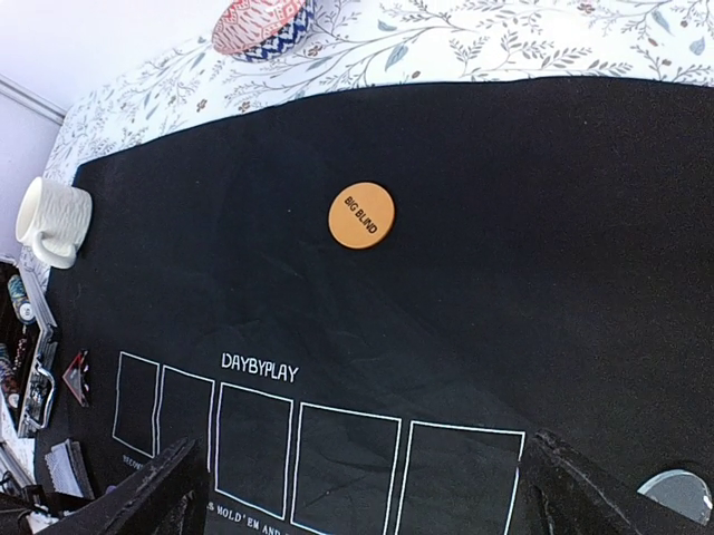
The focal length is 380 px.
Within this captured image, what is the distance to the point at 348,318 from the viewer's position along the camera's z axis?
25.3 cm

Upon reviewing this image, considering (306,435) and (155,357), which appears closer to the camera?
(306,435)

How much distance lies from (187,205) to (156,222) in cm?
4.8

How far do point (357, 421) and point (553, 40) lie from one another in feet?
1.063

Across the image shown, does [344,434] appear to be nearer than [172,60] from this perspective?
Yes

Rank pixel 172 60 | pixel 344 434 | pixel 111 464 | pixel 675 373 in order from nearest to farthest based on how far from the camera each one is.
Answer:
pixel 675 373 → pixel 344 434 → pixel 111 464 → pixel 172 60

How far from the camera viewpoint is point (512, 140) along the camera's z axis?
236 mm

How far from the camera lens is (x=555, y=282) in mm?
207

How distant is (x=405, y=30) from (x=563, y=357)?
0.294 metres

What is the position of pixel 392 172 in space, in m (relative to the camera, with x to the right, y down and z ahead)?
(0.024, -0.067, 0.265)

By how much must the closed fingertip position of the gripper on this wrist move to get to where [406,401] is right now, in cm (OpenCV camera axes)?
(2.8, 3.2, 13.2)

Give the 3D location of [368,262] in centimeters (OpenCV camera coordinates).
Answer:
(0.7, -0.2, 25.6)

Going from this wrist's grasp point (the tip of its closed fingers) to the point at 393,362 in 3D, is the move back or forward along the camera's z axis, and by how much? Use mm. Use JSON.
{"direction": "forward", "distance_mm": 141}

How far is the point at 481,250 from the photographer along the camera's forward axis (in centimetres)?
22.9

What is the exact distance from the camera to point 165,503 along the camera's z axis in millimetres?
72

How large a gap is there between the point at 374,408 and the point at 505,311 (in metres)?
0.102

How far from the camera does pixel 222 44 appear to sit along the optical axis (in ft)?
1.053

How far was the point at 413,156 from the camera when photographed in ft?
0.858

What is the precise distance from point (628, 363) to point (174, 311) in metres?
0.354

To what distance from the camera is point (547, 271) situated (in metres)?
0.211

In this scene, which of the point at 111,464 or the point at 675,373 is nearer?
the point at 675,373

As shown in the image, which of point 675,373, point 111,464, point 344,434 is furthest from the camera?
point 111,464

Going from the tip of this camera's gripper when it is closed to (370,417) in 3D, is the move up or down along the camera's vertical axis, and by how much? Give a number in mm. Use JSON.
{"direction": "down", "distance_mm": 45}

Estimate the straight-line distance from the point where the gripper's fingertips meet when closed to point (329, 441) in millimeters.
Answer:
159

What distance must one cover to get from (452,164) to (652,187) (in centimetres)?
14.0

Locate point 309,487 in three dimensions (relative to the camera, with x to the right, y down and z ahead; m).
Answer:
(-0.035, 0.155, 0.233)

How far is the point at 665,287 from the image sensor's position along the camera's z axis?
0.178 meters
